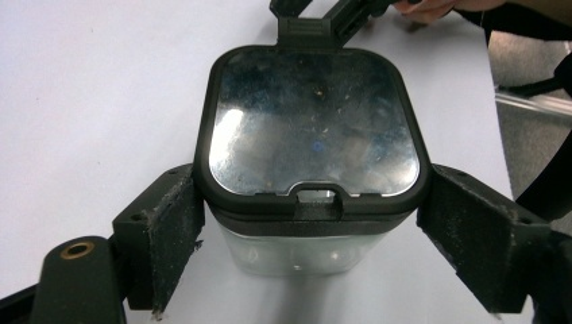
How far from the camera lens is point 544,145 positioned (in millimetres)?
1012

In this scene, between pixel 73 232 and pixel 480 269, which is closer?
pixel 480 269

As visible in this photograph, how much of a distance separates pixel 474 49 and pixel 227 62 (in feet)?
0.857

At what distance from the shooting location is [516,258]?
0.064 m

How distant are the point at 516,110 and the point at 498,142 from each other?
45.33 inches

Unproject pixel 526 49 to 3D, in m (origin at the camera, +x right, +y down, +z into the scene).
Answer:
(1.057, -0.496, 1.275)

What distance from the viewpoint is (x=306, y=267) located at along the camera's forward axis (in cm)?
14.5

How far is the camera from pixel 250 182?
0.249 ft

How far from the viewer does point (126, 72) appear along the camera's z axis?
23.5 centimetres

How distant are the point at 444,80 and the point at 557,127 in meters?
1.182

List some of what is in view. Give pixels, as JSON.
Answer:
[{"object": "clear box", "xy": [297, 254]}]

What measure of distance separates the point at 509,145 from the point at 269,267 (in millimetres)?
1168

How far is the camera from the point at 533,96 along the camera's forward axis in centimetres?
109.7

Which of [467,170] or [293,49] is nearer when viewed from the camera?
[293,49]

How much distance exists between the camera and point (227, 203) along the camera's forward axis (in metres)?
0.074

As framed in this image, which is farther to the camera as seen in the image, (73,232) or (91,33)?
(91,33)

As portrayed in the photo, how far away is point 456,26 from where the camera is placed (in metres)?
0.280

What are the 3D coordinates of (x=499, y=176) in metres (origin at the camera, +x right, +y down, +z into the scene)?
(0.142, 0.009, 0.193)
